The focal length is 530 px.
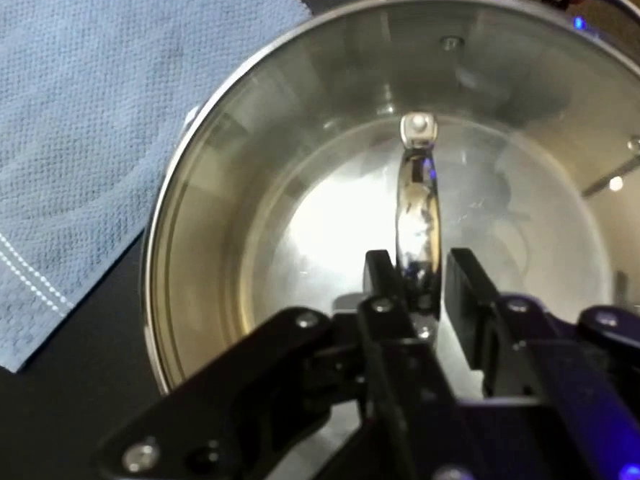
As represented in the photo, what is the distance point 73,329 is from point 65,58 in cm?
19.7

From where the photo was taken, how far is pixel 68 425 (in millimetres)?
351

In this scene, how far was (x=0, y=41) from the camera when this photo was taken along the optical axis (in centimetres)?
40.0

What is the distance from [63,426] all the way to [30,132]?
20.8 centimetres

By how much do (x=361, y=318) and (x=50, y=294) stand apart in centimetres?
31.1

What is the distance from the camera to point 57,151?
38.0 cm

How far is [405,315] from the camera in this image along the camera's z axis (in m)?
0.125

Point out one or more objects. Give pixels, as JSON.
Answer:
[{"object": "lid", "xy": [323, 158]}]

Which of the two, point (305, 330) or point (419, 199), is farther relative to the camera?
point (419, 199)

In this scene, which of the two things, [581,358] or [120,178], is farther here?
[120,178]

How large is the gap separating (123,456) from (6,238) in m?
0.353

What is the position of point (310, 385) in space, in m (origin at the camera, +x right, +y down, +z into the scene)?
(-0.002, 0.033, 0.120)

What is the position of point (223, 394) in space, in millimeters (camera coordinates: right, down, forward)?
(-18, 28, 96)

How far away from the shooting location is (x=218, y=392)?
0.097 meters

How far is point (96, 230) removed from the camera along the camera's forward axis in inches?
14.43

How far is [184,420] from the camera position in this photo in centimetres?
9.0

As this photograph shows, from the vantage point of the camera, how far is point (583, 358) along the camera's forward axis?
9.9cm
